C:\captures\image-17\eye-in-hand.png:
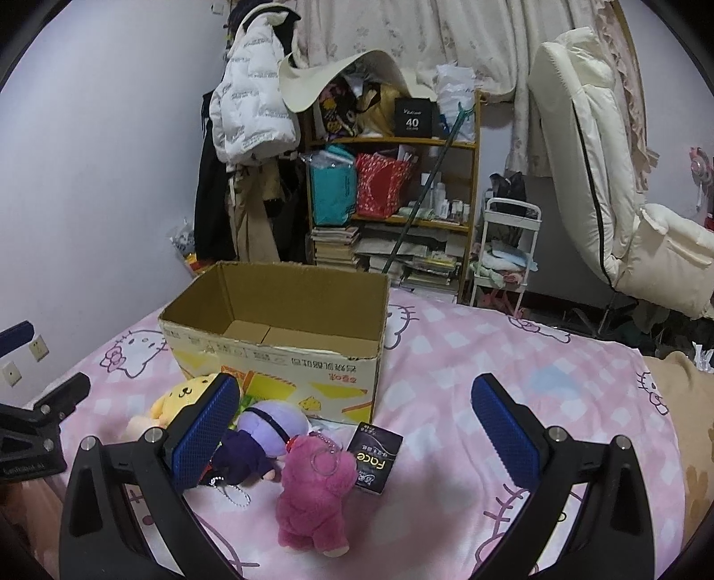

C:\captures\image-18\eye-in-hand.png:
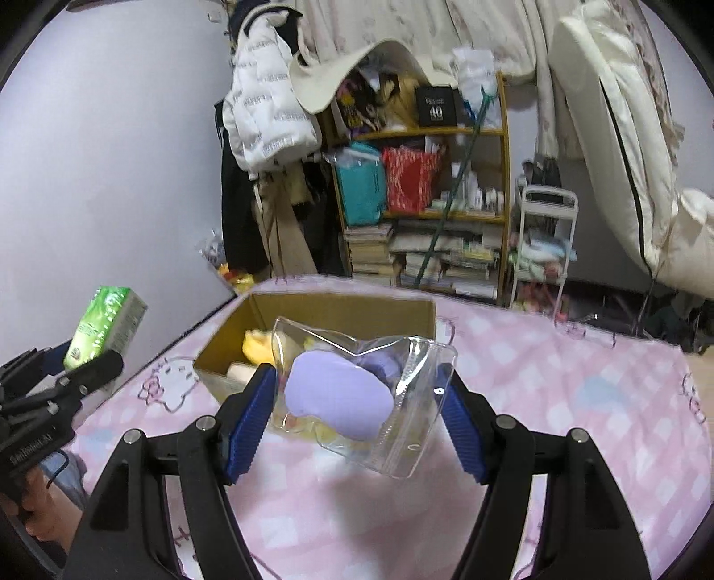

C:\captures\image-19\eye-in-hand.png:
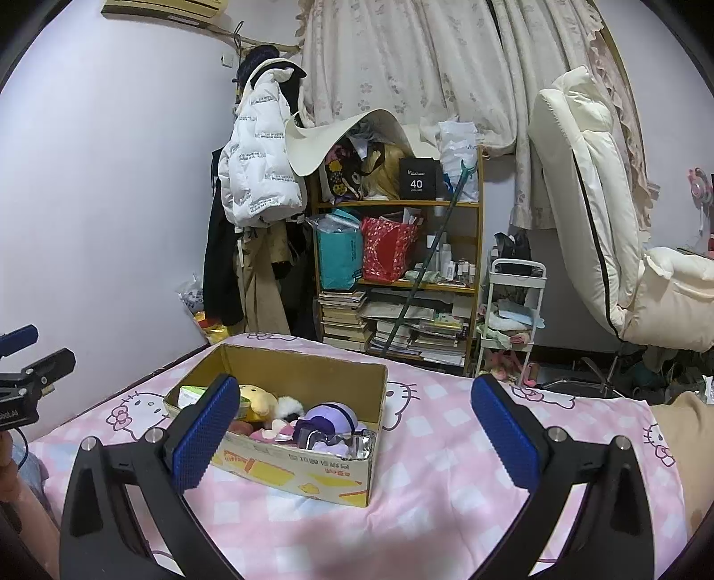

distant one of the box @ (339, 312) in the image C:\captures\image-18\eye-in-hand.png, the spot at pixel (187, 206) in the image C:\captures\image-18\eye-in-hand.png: spot at pixel (187, 206) in the image C:\captures\image-18\eye-in-hand.png
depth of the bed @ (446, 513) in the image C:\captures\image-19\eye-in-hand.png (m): 0.220
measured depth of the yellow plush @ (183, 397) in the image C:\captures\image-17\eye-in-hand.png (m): 0.215
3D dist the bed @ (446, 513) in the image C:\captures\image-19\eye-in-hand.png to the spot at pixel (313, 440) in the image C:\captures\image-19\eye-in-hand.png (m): 0.174
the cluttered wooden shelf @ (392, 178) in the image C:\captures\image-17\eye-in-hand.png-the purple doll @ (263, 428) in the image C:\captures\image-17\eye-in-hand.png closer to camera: purple doll
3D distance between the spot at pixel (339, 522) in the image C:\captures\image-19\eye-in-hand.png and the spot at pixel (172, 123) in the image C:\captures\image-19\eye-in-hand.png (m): 1.550
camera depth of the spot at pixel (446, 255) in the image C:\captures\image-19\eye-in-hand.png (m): 1.070
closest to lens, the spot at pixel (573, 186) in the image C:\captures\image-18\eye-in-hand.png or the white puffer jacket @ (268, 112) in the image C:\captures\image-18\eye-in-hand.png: white puffer jacket @ (268, 112) in the image C:\captures\image-18\eye-in-hand.png
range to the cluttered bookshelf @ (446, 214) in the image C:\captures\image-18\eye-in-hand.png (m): 0.870
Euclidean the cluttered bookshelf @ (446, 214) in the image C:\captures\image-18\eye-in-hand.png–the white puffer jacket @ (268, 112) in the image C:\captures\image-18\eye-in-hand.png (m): 0.684
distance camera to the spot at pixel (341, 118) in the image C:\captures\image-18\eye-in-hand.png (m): 0.892
